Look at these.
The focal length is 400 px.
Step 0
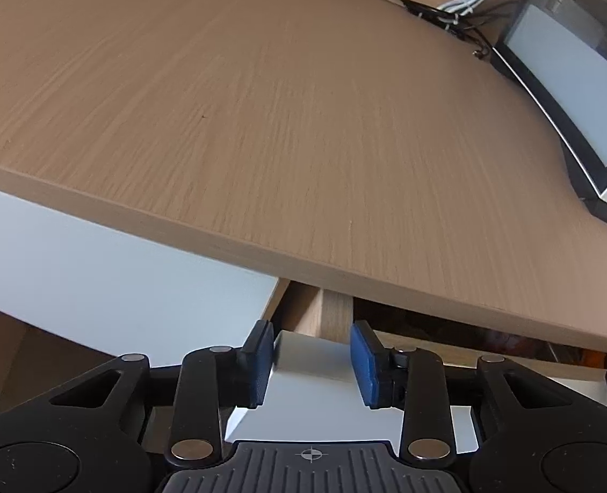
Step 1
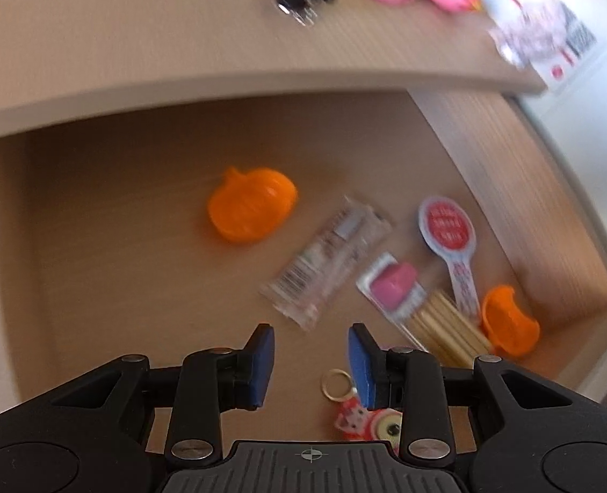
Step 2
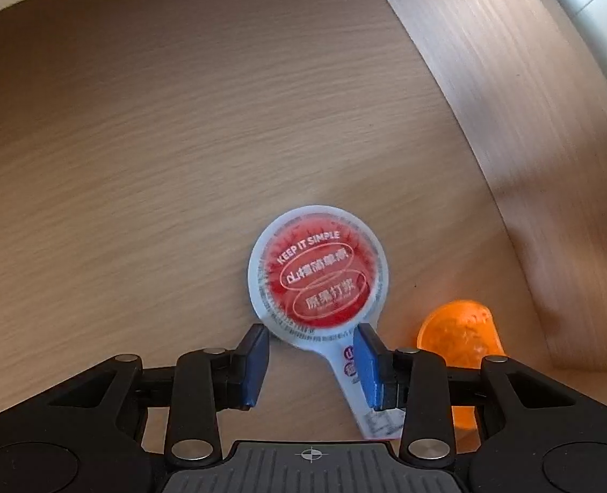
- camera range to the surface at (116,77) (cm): 17.0
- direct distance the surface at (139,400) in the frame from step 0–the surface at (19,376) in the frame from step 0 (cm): 93.9
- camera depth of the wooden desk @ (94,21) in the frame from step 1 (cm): 15.3
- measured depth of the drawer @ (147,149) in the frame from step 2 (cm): 16.8
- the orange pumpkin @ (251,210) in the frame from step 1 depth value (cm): 28.6
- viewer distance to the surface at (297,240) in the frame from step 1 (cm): 30.4
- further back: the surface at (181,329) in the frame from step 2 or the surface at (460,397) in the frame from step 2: surface at (181,329) in the frame from step 2
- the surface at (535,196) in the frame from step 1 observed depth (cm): 33.5
